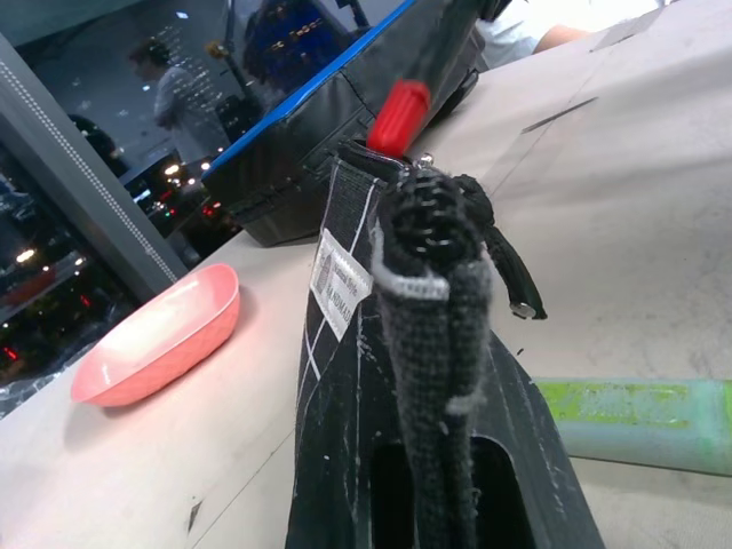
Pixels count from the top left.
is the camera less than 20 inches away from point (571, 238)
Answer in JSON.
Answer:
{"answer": true}
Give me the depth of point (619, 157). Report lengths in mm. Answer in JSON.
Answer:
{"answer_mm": 292}
